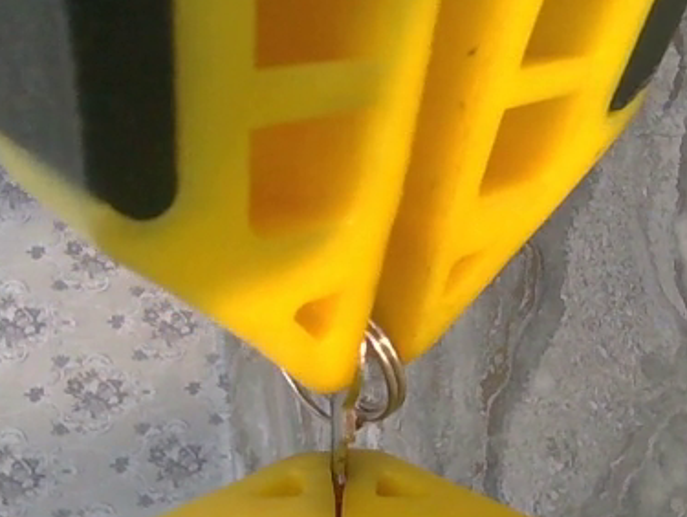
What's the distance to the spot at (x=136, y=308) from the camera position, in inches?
24.4 inches.
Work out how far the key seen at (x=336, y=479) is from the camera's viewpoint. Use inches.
3.3 inches.
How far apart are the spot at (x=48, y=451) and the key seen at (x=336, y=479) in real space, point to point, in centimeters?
52.9 centimeters.
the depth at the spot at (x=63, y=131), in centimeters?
4.2 centimeters.
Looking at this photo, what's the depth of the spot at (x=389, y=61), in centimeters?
4.9 centimeters.
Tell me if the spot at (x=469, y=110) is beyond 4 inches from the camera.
No.
